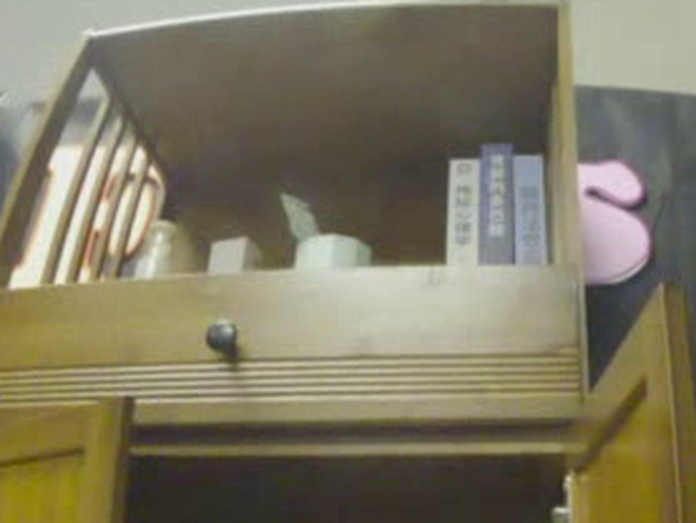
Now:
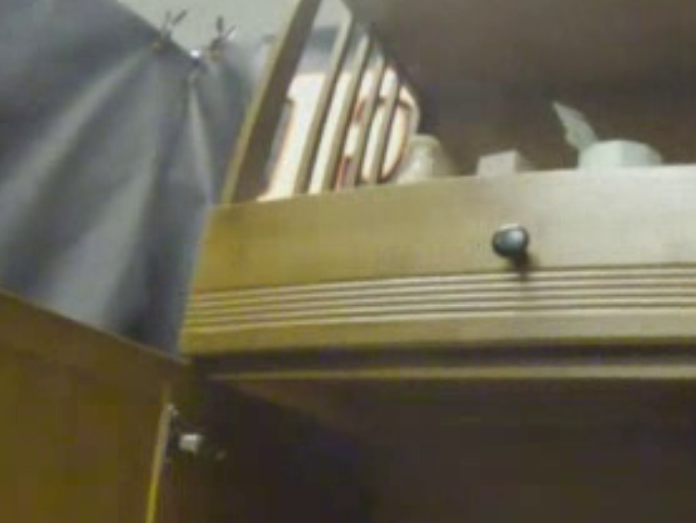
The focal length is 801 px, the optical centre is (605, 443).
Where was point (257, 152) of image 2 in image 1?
[16, 225]
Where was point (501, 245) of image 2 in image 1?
[215, 338]
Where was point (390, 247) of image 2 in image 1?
[124, 337]
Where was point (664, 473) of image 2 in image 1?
out of view
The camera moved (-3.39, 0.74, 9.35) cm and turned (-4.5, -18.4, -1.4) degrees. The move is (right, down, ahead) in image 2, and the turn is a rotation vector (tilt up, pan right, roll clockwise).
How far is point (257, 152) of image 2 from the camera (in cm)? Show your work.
Same point in image 1: (16, 225)
Lens distortion: too large to triangulate
Depth by eye ~ 63.5 cm
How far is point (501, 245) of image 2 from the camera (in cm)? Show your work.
Same point in image 1: (215, 338)
Lens distortion: too large to triangulate
Depth by eye ~ 48.6 cm
